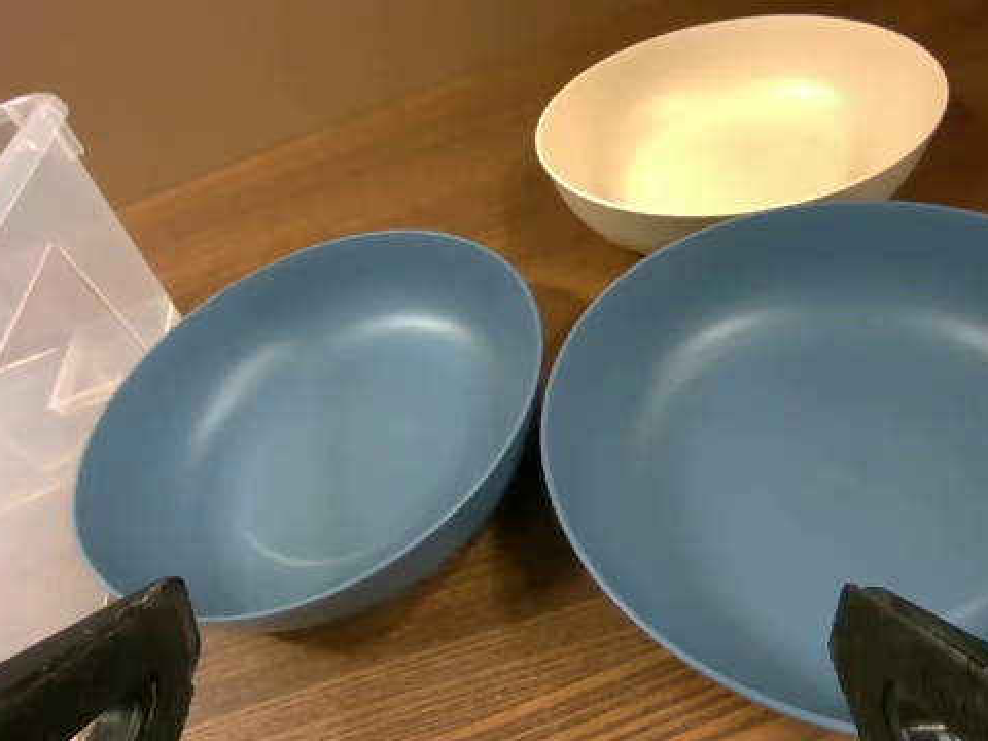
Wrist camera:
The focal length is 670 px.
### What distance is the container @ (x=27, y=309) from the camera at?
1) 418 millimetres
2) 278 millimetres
2)

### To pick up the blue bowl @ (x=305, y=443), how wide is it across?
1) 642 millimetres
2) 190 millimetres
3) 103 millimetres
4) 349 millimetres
2)

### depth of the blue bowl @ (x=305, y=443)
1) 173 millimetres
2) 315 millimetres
2)

